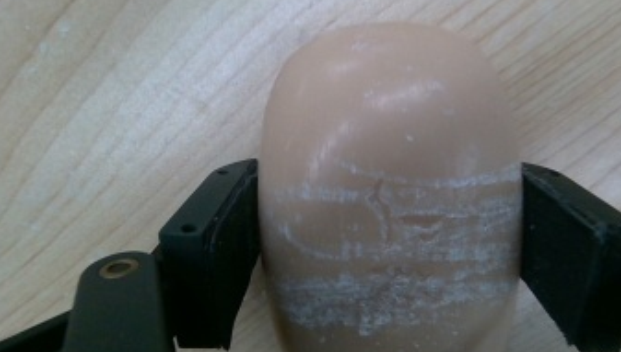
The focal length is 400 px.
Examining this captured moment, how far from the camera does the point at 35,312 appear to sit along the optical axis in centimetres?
11.7

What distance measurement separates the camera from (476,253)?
0.071 metres

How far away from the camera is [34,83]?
4.16 inches

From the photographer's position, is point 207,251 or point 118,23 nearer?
point 207,251

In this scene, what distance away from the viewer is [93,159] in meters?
0.108

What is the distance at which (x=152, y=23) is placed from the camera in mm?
101

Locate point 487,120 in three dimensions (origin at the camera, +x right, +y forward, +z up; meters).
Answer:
(0.032, 0.069, 0.010)

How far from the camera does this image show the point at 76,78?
0.343 feet

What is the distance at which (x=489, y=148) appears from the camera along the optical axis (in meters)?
0.069

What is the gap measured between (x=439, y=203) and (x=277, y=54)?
0.055 m

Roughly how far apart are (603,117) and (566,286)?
0.177 feet

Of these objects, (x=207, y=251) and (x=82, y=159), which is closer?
(x=207, y=251)

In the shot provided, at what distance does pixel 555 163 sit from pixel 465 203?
4.7 cm

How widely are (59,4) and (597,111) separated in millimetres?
136

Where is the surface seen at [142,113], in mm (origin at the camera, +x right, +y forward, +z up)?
(-42, 105, 16)

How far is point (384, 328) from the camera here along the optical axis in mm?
73

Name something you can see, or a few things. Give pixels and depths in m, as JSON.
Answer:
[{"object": "desk", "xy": [89, 72], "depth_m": 0.104}, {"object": "soap", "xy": [387, 203], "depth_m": 0.069}]
